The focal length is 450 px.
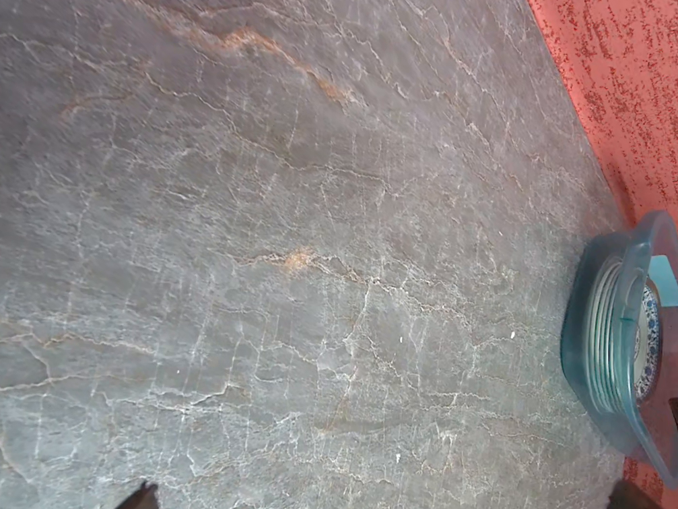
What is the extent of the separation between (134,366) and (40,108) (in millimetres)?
105

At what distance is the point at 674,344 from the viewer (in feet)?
2.189

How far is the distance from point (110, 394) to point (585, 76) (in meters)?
0.569

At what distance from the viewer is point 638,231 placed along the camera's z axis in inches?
19.28

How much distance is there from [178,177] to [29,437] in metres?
0.114

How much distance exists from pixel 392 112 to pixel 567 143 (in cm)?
31.1

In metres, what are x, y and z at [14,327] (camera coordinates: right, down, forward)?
(-0.120, 0.026, 0.185)

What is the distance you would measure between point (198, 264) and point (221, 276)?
1.3 centimetres

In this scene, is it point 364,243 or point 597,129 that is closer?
point 364,243

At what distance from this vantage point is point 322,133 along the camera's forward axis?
0.277m

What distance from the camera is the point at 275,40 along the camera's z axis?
255 mm

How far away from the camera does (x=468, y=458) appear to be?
1.292 feet

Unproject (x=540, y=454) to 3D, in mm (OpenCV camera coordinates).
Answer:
(228, 209, 490)

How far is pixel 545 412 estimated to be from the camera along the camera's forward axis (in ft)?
1.632

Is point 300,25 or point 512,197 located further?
point 512,197

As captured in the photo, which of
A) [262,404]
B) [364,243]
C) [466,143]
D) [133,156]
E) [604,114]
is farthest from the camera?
[604,114]

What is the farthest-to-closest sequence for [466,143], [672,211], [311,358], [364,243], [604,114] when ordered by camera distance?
1. [672,211]
2. [604,114]
3. [466,143]
4. [364,243]
5. [311,358]

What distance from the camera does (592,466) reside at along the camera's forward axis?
1.969 ft

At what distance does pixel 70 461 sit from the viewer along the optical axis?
19.8 centimetres

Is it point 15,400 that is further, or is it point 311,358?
point 311,358

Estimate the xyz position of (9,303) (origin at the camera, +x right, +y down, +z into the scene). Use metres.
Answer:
(-0.121, 0.017, 0.183)

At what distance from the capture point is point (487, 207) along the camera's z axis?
40.4 centimetres

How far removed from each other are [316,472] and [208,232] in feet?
0.497
